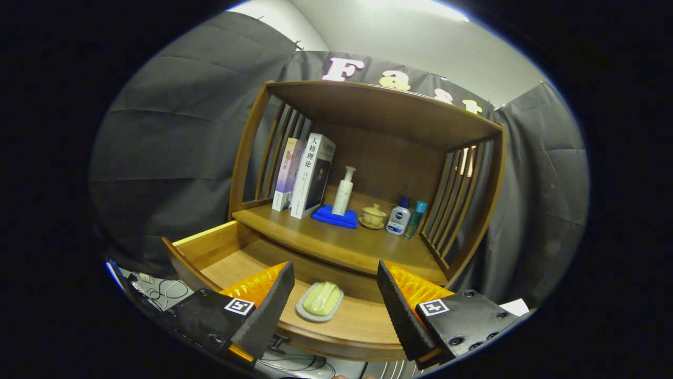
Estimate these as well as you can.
### How much further from the lens than the countertop at (337, 242) is the white pump bottle at (344, 192) in millimetres?
152 mm.

### Check whether the distance from the camera to the grey dish at (306, 314) is below 400 mm. Answer yes or no.
Yes.

### Compute the depth of the blue cloth at (333, 217) in camera coordinates. [millimetres]
494 mm.

### How far does the lidded cup at (373, 216) lie from the point of view of this shot in millimetres?
507 mm.

### Is the spot at pixel (251, 247) less than 1000 mm out from the lens? Answer yes or no.
Yes.

### What depth does the camera see the spot at pixel (225, 200) at in millimetres?
808 mm.

### how far the lidded cup at (373, 216) from the white pump bottle at (344, 192)
[millimetres]
123 mm.

